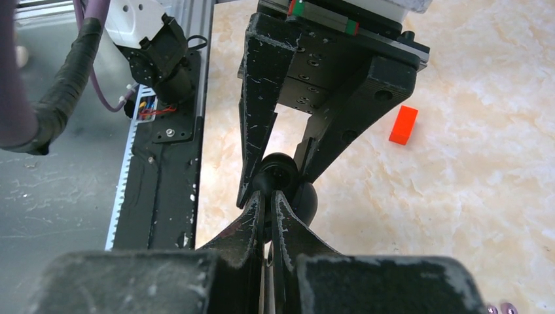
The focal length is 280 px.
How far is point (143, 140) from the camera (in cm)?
47.2
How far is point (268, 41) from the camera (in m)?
0.110
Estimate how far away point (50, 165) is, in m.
0.477
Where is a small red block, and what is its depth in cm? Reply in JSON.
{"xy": [403, 125], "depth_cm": 40.3}
